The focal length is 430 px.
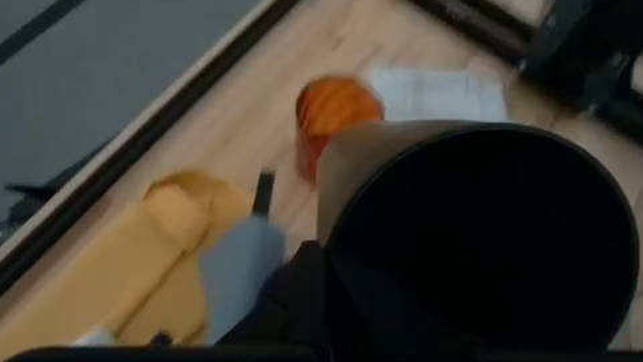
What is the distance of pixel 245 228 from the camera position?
300mm

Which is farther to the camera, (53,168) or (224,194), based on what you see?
(53,168)

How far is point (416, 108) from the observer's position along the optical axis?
0.565 meters

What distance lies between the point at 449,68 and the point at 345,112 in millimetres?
226

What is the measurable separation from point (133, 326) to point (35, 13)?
157.3cm

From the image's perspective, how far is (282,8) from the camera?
60.7cm

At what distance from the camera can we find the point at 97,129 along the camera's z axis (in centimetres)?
136.8

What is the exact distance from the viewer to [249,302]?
283 mm

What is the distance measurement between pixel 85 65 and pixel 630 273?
167.2 cm

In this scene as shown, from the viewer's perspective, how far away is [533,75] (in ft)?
2.054

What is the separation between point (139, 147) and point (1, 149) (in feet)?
3.699

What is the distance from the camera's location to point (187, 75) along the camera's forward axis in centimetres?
53.8

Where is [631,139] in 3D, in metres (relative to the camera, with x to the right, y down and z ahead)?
(0.428, -0.058, 0.625)

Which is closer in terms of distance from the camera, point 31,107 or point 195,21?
point 31,107

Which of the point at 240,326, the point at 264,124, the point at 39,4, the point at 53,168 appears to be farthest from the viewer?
the point at 39,4

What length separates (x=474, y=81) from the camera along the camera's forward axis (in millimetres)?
594

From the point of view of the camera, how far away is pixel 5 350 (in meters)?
0.386

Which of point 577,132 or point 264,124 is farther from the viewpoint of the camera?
point 577,132

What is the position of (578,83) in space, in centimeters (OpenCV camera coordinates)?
(34.7, -13.2, 61.0)

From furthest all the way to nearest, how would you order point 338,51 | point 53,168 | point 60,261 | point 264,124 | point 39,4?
1. point 39,4
2. point 53,168
3. point 338,51
4. point 264,124
5. point 60,261

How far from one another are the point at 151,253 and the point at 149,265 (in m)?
0.013

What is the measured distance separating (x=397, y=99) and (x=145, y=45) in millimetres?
1271

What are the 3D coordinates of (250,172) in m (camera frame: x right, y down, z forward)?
(-0.086, -0.010, 0.515)
